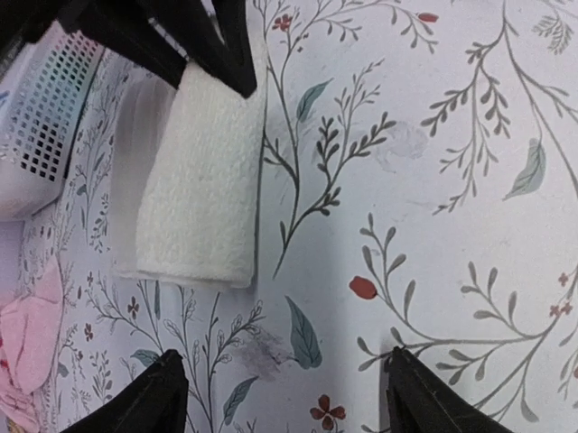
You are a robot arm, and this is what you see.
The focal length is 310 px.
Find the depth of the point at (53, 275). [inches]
About 10.2 in.
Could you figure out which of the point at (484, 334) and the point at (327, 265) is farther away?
The point at (327, 265).
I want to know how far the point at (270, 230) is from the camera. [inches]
About 5.5 in.
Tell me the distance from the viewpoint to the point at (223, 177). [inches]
About 4.5 in.
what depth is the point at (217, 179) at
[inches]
About 4.4 in.
